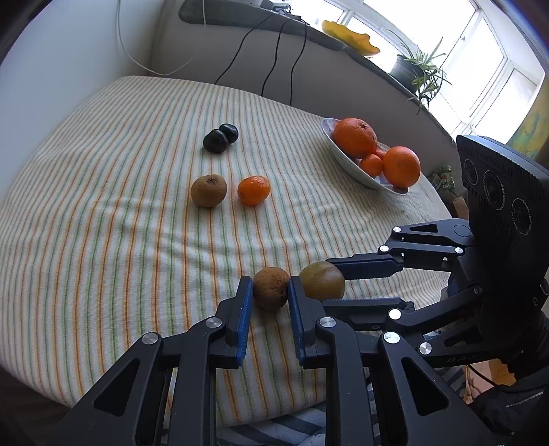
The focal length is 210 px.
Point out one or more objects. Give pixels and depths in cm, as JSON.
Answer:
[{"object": "tangerine", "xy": [254, 190], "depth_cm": 16.6}, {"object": "green fruit", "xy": [323, 280], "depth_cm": 12.6}, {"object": "striped cloth", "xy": [137, 240], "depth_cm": 12.0}, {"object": "white bowl", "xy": [343, 161], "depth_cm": 26.4}, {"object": "small brown fruit", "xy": [271, 287], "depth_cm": 11.8}]

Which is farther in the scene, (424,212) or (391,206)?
(424,212)

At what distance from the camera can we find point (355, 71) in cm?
43.5

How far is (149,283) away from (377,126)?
759mm

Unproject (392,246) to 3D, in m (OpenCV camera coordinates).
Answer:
(0.090, 0.014, 0.137)

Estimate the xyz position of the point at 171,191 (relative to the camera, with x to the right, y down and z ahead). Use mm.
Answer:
(-80, -29, 154)

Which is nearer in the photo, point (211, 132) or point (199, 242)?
point (199, 242)

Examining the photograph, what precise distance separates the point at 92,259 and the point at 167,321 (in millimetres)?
65

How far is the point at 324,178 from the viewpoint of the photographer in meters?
0.26

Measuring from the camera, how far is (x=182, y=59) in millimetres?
361

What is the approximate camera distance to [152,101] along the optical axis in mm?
225

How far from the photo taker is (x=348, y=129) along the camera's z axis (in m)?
0.28

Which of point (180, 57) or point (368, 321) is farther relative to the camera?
point (180, 57)

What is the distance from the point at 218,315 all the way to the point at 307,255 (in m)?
0.10

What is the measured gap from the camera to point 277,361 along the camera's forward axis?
0.363 ft

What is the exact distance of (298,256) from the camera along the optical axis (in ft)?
0.53

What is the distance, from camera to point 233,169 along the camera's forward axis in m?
0.20

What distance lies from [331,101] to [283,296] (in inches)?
23.68
